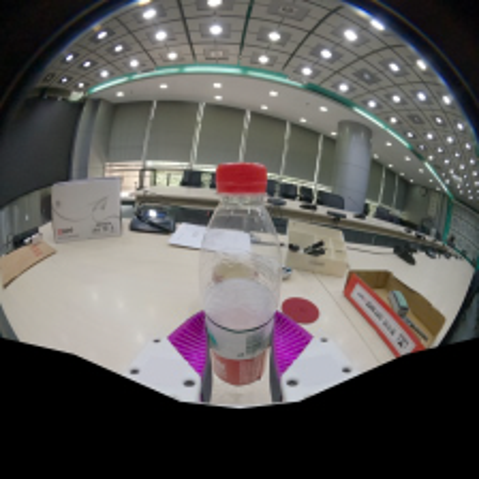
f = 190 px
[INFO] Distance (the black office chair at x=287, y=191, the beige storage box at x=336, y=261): 205.4 inches
